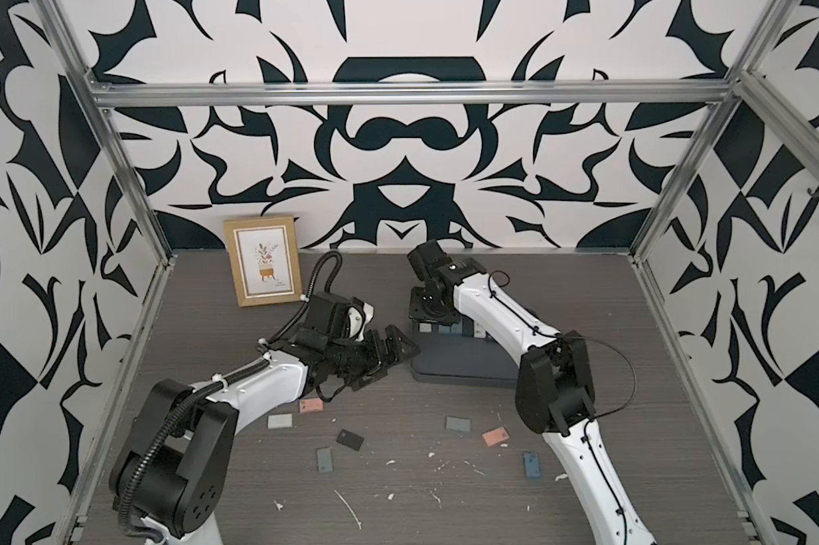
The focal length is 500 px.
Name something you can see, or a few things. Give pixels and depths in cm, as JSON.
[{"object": "pink eraser", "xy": [498, 435], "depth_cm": 92.7}, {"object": "grey eraser", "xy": [324, 455], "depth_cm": 90.1}, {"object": "black eraser", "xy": [350, 439], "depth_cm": 93.0}, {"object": "blue eraser", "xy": [531, 459], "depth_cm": 89.5}, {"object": "wooden picture frame", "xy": [266, 261], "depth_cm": 108.1}]
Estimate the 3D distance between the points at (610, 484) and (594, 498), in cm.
2.8
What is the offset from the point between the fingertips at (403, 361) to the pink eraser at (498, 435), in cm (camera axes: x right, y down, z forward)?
17.7, 13.9, 2.8
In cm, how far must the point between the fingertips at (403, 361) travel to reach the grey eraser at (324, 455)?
22.0
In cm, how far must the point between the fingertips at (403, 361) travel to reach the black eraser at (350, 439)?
18.0
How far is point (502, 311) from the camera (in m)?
0.73
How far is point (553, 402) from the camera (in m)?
0.67
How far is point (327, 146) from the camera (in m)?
1.06
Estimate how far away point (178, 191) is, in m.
1.13
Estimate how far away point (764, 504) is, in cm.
90.0
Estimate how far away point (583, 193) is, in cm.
115.4
